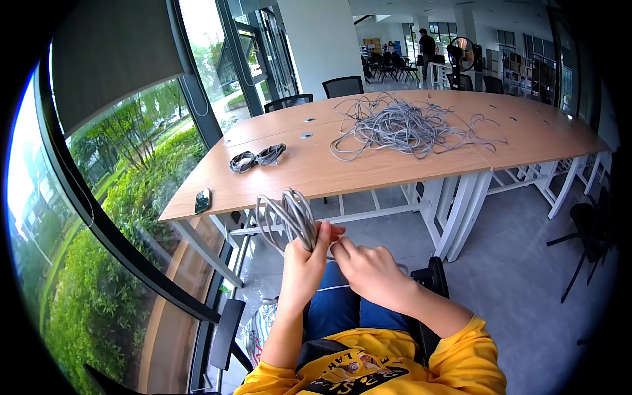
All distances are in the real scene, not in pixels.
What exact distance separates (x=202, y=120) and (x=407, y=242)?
5.766 ft

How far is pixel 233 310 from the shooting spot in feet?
1.589

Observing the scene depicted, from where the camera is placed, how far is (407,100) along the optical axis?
1.139 m

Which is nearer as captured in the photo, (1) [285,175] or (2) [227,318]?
(2) [227,318]

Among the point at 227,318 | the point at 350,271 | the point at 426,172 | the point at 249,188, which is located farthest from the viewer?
the point at 249,188

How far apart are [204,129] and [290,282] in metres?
1.483

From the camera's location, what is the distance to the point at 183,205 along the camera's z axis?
745 mm

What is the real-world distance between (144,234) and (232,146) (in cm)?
91.4

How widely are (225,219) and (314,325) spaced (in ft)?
2.937

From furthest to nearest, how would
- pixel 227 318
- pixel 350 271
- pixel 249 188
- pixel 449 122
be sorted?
pixel 449 122 > pixel 249 188 > pixel 227 318 > pixel 350 271

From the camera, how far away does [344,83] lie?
2040 millimetres

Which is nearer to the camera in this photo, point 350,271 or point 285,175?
point 350,271

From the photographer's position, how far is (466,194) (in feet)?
2.291

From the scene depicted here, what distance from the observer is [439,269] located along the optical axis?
0.460m

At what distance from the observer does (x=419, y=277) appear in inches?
19.24

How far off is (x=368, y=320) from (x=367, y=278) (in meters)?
0.380

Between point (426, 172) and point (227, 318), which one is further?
point (426, 172)

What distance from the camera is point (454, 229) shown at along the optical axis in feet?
2.781

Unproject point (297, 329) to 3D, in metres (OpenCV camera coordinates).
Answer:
(-0.028, 0.187, 0.244)

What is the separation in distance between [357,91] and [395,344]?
2.389 metres

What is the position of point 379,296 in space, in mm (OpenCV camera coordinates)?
(80, 126, 231)

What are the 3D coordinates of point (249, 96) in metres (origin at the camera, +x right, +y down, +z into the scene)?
(-0.838, -1.259, 2.211)

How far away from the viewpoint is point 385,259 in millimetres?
245
